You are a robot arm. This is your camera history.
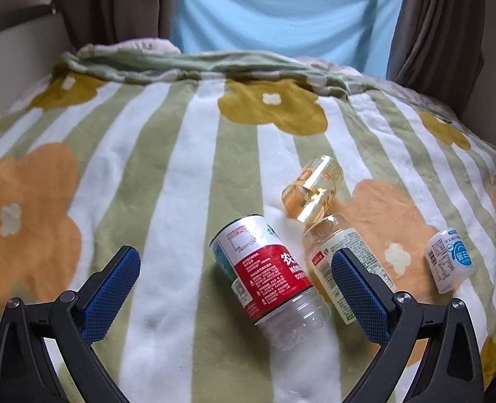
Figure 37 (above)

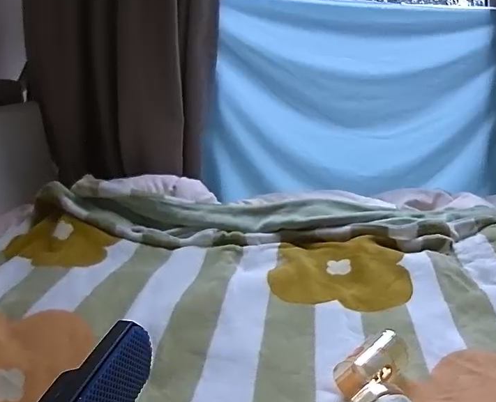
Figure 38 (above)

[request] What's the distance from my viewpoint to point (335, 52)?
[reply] Approx. 1164 millimetres.
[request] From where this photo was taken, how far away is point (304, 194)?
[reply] Approx. 997 millimetres.
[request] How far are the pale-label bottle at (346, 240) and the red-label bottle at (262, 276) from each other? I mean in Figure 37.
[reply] Approx. 87 millimetres.
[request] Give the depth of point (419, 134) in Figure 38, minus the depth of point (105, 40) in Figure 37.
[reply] 609 millimetres.
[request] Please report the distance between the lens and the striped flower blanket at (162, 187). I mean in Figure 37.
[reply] Approx. 289 millimetres.
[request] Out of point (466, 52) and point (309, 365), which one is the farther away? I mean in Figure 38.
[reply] Point (466, 52).
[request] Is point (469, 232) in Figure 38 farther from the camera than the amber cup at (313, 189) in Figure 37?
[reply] Yes.
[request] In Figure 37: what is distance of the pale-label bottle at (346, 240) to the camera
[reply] Approx. 197 millimetres.
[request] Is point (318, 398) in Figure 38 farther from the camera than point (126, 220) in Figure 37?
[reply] Yes.
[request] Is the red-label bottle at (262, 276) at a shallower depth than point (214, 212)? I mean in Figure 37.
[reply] Yes.
